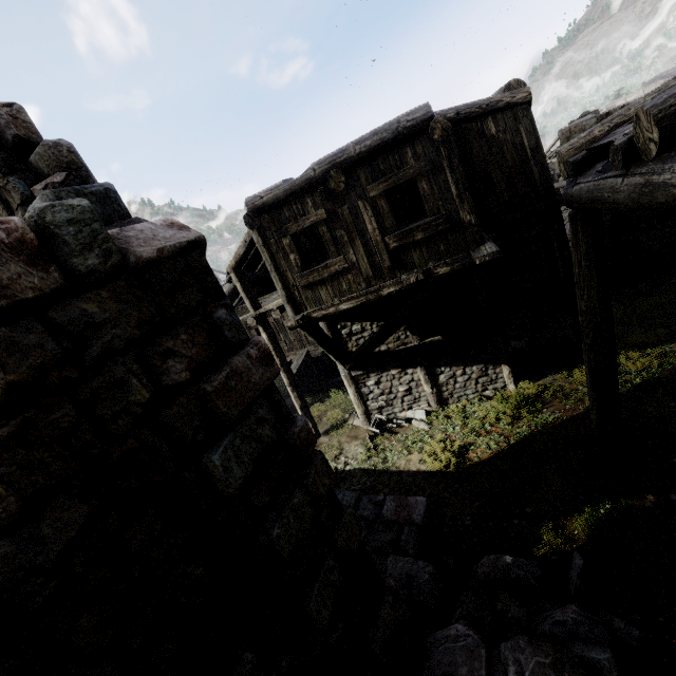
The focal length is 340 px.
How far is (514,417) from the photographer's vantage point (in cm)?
916

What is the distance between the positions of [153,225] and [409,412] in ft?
33.9

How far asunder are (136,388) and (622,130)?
573 centimetres

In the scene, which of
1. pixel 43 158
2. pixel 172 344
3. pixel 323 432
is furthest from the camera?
pixel 323 432

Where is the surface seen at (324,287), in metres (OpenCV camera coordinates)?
(-0.33, -1.24, 8.32)

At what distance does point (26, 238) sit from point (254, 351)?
5.09ft

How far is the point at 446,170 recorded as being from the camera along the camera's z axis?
690 cm

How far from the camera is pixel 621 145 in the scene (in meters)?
3.25

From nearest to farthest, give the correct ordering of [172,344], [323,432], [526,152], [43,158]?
[172,344], [43,158], [526,152], [323,432]

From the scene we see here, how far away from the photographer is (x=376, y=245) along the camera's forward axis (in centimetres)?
763

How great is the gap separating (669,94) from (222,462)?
180 inches

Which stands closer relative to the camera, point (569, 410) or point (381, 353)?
point (569, 410)

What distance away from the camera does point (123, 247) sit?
217cm

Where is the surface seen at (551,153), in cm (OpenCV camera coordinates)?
(2774, -2391, 4384)

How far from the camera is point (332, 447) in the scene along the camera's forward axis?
1205cm

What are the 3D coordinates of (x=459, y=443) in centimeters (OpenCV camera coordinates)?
(320, 275, 886)

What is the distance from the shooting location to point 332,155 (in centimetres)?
719

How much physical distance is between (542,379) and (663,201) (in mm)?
8945

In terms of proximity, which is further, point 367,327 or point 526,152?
point 367,327

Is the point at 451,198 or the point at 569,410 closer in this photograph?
the point at 451,198

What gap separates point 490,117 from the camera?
835 cm

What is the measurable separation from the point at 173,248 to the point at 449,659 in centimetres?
537

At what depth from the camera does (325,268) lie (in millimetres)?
8070
